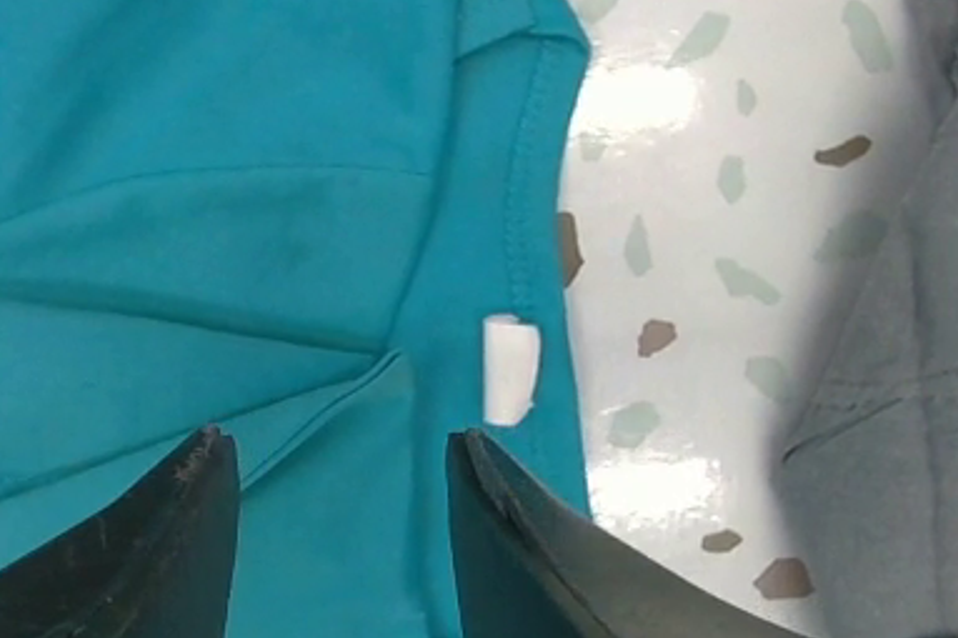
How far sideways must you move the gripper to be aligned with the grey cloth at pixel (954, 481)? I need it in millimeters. Right 140 mm.
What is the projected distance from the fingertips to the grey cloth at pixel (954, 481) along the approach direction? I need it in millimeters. Approx. 35 mm.
